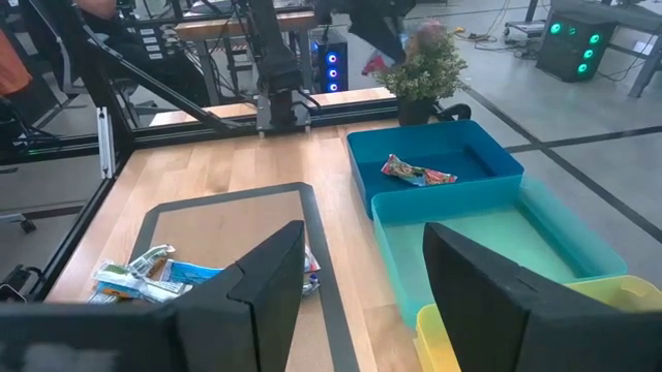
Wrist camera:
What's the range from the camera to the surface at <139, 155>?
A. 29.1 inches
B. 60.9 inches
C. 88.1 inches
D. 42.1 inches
A
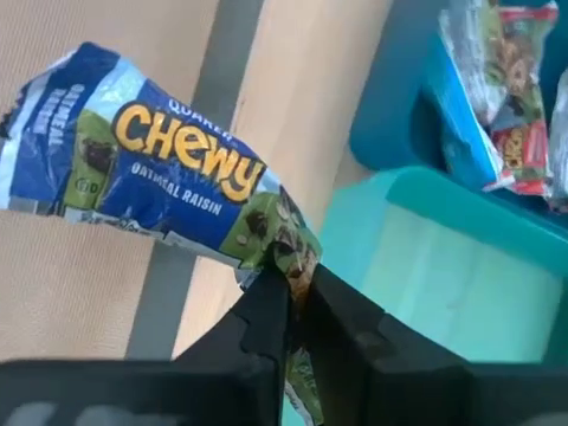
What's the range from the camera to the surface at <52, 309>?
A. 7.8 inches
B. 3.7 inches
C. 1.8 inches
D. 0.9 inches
A
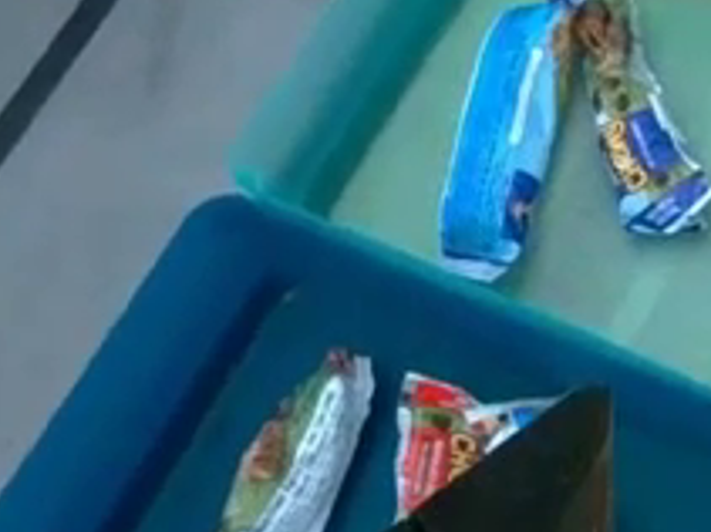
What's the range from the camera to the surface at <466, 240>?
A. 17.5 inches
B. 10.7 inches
A
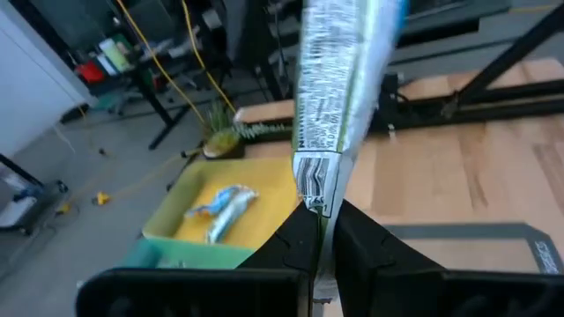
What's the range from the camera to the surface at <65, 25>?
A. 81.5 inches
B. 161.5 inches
B
